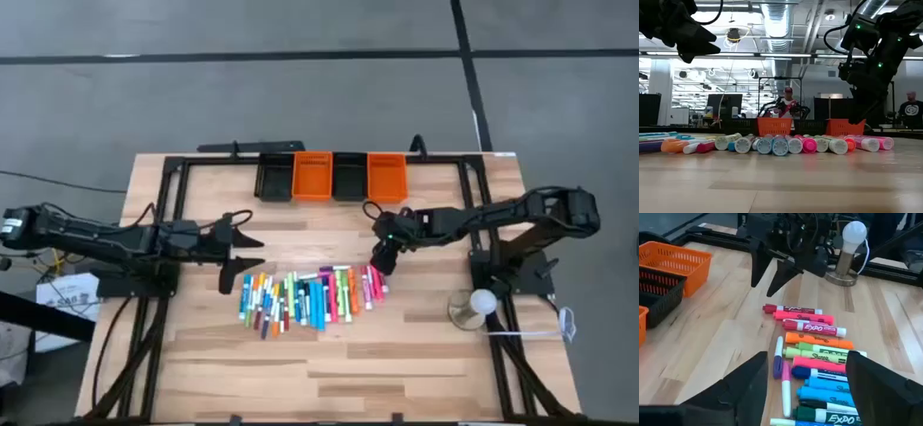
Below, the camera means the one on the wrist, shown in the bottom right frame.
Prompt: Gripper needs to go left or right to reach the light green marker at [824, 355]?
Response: Relative to the gripper, the light green marker at [824, 355] is on the right.

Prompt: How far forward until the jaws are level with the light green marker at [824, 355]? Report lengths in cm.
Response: Counting only the direction the gripper points, the light green marker at [824, 355] is ahead of the jaw tips by 22.1 centimetres.

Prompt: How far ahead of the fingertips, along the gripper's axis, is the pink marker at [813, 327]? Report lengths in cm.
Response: Counting only the direction the gripper points, the pink marker at [813, 327] is ahead of the jaw tips by 28.4 centimetres.

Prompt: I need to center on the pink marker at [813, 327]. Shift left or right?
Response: From the hand's current position, the pink marker at [813, 327] is to the right.

